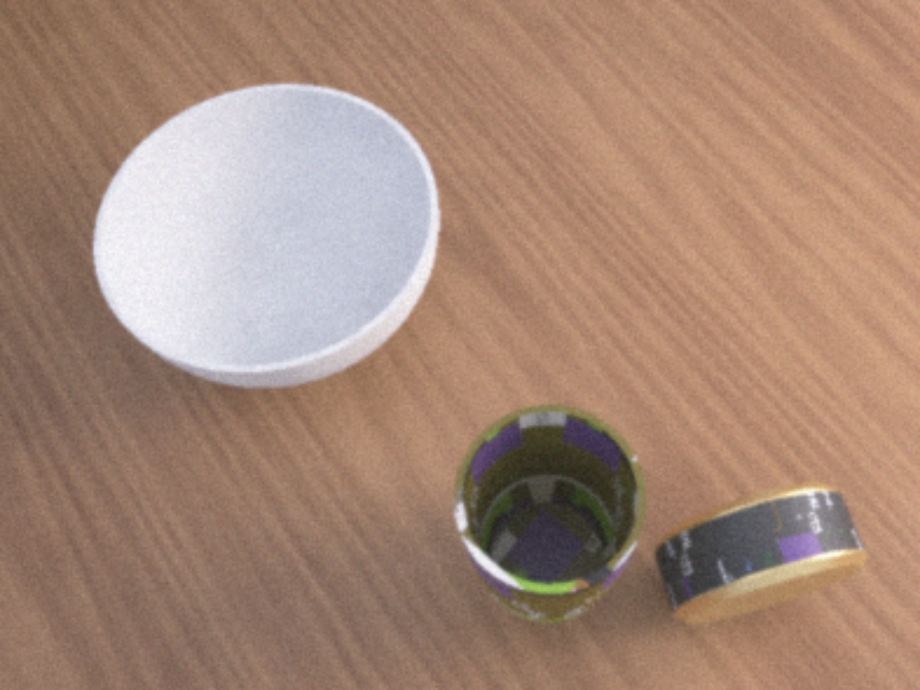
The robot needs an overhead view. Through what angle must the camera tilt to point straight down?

26 deg

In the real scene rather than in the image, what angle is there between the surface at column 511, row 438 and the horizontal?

89 deg

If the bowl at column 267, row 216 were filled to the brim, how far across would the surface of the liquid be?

156 millimeters

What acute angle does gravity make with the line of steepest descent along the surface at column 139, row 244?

22 deg

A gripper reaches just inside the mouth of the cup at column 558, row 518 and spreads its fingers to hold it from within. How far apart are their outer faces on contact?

65 millimeters

